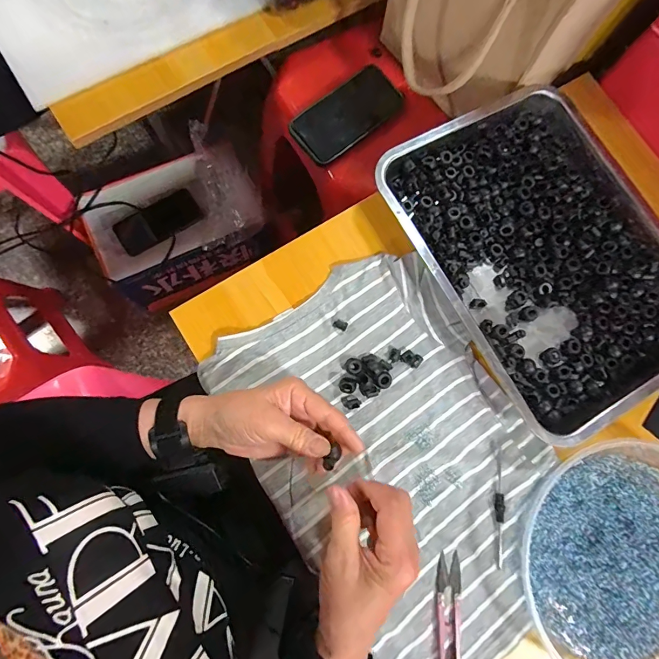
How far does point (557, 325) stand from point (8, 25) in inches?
31.05

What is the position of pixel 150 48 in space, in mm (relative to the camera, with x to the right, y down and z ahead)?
(-234, -368, 524)

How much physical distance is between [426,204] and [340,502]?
12.60 inches

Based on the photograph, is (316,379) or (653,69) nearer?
(316,379)

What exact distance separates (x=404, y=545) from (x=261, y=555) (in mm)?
199

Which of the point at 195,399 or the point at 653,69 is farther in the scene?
the point at 653,69

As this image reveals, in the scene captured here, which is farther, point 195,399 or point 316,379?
point 316,379

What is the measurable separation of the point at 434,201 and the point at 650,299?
0.262 metres

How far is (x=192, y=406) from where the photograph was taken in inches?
14.40

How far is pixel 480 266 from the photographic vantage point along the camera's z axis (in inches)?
17.48

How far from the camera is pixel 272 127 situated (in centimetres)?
62.1

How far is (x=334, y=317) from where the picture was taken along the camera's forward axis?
0.427 metres

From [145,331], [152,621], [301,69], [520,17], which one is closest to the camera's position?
[152,621]

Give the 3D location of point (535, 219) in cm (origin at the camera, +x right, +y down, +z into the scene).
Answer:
(22.8, -12.2, 44.5)

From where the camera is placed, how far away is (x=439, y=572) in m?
0.385

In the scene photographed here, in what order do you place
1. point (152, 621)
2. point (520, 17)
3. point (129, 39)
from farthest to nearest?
point (129, 39) → point (520, 17) → point (152, 621)

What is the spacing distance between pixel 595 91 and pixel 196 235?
679mm

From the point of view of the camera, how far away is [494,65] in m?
0.460

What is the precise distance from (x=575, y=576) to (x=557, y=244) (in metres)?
0.335

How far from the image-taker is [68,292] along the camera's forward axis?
99.3 centimetres

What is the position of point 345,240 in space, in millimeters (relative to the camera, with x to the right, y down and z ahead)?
(19, -101, 452)

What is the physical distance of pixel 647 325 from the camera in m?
0.435

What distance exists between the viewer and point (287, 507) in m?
0.389
